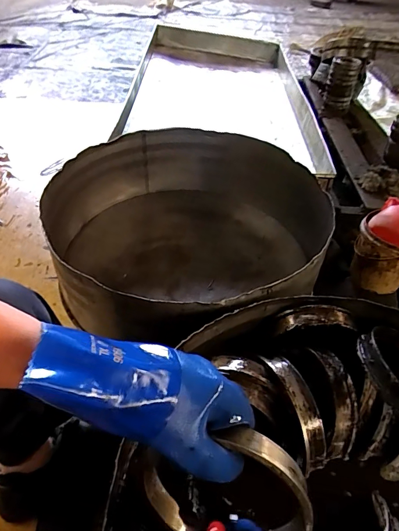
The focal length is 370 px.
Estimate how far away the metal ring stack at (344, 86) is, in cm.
161.5
